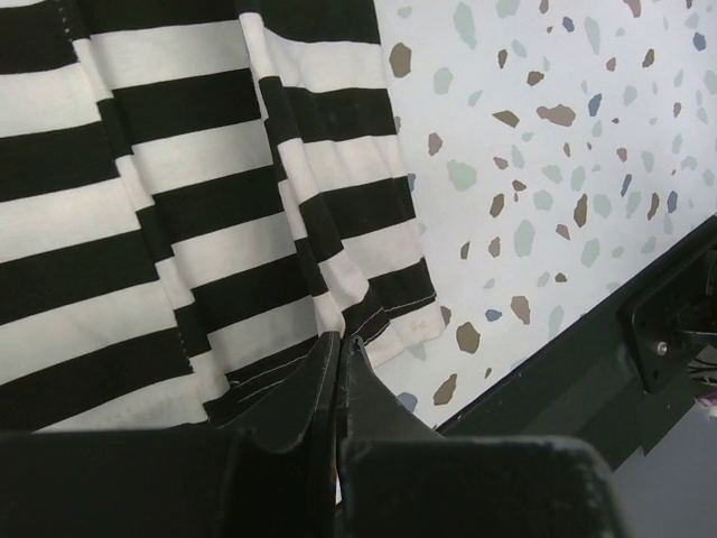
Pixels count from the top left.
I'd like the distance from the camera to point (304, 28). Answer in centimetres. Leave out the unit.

17.6

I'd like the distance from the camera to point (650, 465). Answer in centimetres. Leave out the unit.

31.9

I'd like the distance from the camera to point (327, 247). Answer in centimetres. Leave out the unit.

17.5

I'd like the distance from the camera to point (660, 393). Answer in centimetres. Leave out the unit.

31.3

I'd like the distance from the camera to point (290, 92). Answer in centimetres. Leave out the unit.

17.2

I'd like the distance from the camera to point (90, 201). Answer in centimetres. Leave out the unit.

15.6

